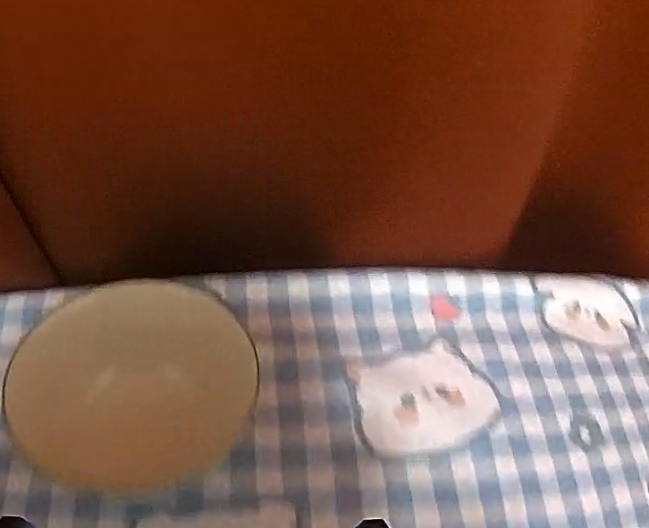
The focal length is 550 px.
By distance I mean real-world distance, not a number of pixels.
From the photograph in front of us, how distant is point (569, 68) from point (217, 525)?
1.109ft

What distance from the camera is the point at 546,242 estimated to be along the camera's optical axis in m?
0.417

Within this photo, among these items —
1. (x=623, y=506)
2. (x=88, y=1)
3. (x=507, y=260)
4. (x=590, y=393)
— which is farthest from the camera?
(x=507, y=260)

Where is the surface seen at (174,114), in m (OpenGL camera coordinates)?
(-0.079, 0.086, -0.293)

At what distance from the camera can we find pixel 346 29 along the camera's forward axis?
27.4 centimetres

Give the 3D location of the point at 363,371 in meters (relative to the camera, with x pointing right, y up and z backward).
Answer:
(0.025, -0.067, -0.345)

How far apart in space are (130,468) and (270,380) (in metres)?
0.108

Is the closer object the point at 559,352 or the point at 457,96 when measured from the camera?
the point at 457,96

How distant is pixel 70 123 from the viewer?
0.279 m

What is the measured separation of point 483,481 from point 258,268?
0.699ft

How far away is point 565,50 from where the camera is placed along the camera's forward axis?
29.4 cm

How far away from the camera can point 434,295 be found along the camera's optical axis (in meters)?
0.399

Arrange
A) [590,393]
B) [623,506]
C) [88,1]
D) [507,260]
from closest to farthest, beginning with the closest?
[88,1] < [623,506] < [590,393] < [507,260]

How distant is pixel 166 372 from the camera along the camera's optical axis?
285mm

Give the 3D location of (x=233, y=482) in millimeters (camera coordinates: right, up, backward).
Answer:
(-47, -119, -280)

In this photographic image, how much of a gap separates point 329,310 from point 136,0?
23.4 centimetres

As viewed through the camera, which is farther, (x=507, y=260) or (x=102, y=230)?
(x=507, y=260)

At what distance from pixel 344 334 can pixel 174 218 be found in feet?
0.443

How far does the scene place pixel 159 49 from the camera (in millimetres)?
262

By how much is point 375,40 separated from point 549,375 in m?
0.245

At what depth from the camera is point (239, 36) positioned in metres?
0.267

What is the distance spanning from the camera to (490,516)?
28.3 cm

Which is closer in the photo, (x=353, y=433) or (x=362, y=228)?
(x=353, y=433)
